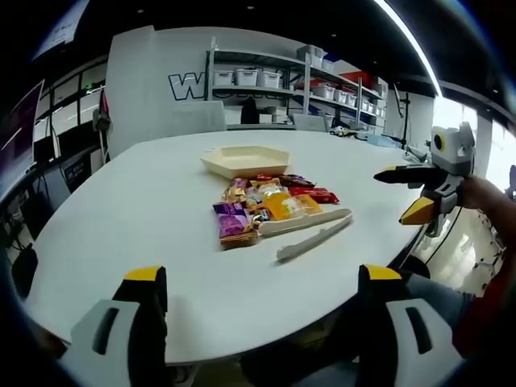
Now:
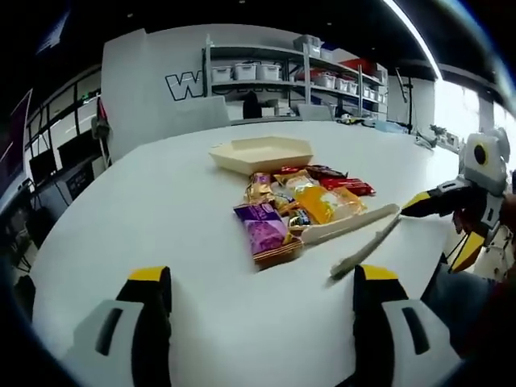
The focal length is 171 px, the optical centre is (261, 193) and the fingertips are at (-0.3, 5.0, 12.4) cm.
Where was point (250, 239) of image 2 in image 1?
[219, 227]
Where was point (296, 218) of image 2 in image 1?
[259, 216]
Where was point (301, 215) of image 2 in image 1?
[263, 214]
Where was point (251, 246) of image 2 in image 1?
[219, 232]
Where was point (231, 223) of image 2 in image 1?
[209, 217]
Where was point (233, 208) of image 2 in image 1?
[212, 205]
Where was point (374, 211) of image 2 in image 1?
[325, 213]
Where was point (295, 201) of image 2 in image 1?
[262, 203]
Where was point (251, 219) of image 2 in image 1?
[222, 213]
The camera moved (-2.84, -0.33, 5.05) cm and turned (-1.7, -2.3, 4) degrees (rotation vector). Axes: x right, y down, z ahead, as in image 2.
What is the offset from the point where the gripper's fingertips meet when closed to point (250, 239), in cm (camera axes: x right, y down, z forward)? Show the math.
Same point in image 1: (219, 227)
Lens distortion: too large to triangulate
Depth by eye: about 14.2 cm
Right of the camera = (x - centre x) * depth / focal length = (250 - 261) * 14.2 / 171 = -0.9 cm
Down from the camera = (y - centre y) * depth / focal length = (239 - 193) * 14.2 / 171 = 3.8 cm
From the fingertips = (right, down, depth) - fingertips = (-0.9, 3.8, 14.2) - (-0.3, 5.0, 12.4) = (-0.6, -1.2, 1.8) cm
Is that point where the fingertips would close? no
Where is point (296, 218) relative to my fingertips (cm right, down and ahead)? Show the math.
Same point in image 1: (259, 216)
Lens distortion: small
Corrected for the turn = (259, 216) rotated by (1.7, 2.3, -4) degrees = (267, 211)
Disparity in x = 267 - 296 = -29 px
Pixels from centre = 267 - 261 = 6 px
Depth = (focal length * move right - pixels from centre * move ahead) / disparity = (171 * (-2.84) - 6 * 5.05) / (-29) = (-485.64 - 30.3) / (-29) = -515.94 / (-29) = 17.8 cm
Right of the camera = (x - centre x) * depth / focal length = (296 - 261) * 17.8 / 171 = 3.6 cm
Down from the camera = (y - centre y) * depth / focal length = (218 - 193) * 17.8 / 171 = 2.6 cm
From the fingertips = (right, down, depth) - fingertips = (3.6, 2.6, 17.8) - (-0.3, 5.0, 12.4) = (3.9, -2.4, 5.4) cm
Is that point where the fingertips would close? no
